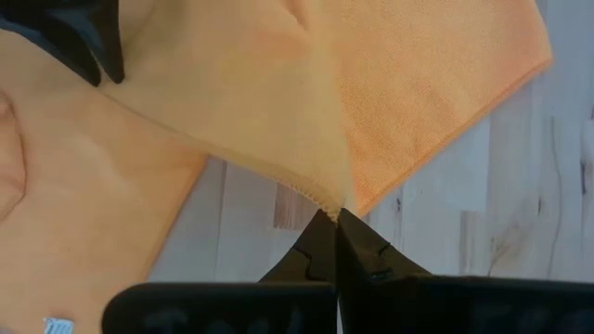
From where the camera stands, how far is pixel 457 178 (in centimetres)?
25.3

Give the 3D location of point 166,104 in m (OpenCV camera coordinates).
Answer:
(-0.109, -0.054, 0.249)

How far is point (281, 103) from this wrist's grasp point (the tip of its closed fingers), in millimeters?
148

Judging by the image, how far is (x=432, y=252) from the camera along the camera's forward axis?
0.25 meters

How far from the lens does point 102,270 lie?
25.1 centimetres

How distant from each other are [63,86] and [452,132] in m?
0.34

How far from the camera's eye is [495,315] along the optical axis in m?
0.04

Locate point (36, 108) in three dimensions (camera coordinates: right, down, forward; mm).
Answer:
(-228, -54, 260)

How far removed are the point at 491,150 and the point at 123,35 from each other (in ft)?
1.06

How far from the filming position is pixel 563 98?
0.26m

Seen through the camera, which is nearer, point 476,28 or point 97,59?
point 97,59

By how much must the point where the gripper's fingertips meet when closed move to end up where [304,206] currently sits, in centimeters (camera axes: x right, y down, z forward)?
(-0.5, 1.3, 14.4)

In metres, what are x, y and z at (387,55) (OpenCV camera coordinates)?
(0.078, -0.099, 0.260)

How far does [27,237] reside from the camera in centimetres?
25.4

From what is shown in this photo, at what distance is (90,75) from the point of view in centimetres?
24.4

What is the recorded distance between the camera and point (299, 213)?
9.96 inches

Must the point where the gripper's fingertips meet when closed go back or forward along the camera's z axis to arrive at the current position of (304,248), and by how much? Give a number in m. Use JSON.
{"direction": "back", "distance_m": 0.036}

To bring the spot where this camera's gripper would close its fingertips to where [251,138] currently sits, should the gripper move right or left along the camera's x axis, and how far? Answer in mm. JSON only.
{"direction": "left", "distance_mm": 46}

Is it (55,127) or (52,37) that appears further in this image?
(55,127)

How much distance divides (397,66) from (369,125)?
0.06 meters

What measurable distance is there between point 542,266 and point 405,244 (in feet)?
0.38

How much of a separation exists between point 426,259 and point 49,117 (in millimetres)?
345

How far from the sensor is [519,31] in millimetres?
257

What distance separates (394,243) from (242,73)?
0.612ft
